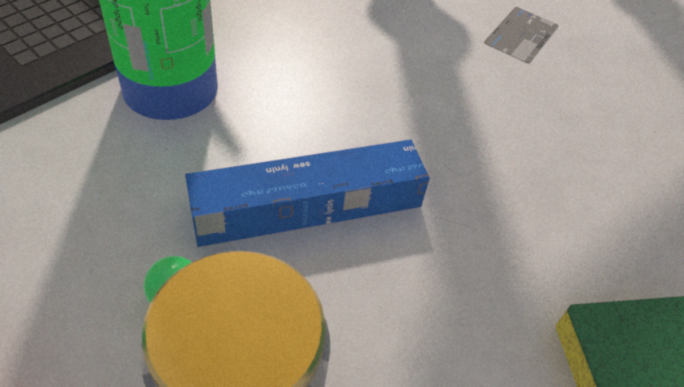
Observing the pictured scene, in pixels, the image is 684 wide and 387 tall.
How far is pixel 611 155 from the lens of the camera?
59.6 centimetres

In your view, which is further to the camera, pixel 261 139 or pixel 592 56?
pixel 592 56

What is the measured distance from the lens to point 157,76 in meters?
0.536

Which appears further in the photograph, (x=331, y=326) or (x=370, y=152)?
(x=370, y=152)

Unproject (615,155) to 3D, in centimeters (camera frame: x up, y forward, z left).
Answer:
(3.6, 59.6, -25.5)

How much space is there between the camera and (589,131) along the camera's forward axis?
613 mm

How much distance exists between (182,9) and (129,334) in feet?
0.811

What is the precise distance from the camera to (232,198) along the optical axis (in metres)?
0.477

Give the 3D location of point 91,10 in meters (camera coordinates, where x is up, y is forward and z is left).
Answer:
(0.185, 0.646, 0.253)

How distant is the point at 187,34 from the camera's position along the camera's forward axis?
51.6cm

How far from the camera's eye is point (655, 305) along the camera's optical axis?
1.503 ft

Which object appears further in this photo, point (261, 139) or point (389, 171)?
point (261, 139)

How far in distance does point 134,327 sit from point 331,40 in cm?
36.1

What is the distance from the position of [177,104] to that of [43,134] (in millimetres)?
116

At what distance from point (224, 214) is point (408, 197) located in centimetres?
14.9

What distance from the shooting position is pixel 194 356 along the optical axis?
27.8 cm

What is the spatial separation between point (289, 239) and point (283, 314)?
0.213 m

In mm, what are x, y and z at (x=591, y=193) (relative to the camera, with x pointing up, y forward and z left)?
(0, 564, -220)

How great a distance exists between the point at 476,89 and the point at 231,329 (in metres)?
0.428

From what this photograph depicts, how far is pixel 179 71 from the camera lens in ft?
1.765

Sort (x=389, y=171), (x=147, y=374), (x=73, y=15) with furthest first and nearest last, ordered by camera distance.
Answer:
1. (x=73, y=15)
2. (x=389, y=171)
3. (x=147, y=374)

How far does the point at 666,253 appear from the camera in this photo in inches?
20.81

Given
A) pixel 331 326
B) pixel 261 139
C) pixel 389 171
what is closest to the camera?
pixel 331 326
